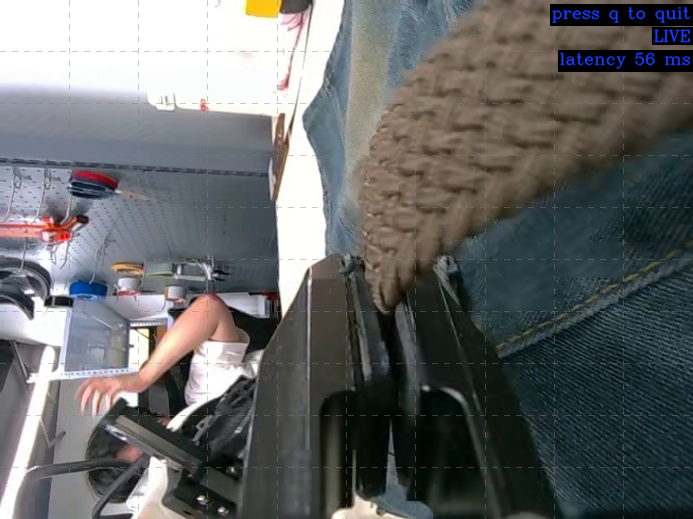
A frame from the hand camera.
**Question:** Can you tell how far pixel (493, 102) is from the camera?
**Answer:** 6.1 centimeters

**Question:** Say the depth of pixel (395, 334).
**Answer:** 6.6 centimeters

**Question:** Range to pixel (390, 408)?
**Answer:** 6.2 centimeters

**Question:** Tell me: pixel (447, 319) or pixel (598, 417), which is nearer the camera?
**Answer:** pixel (447, 319)

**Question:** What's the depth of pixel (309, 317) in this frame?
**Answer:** 6.6 centimeters

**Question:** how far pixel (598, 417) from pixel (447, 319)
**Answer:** 6.5 centimeters

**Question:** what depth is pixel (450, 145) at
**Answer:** 6.4 centimeters

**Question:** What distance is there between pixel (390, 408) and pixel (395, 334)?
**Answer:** 1.1 centimeters

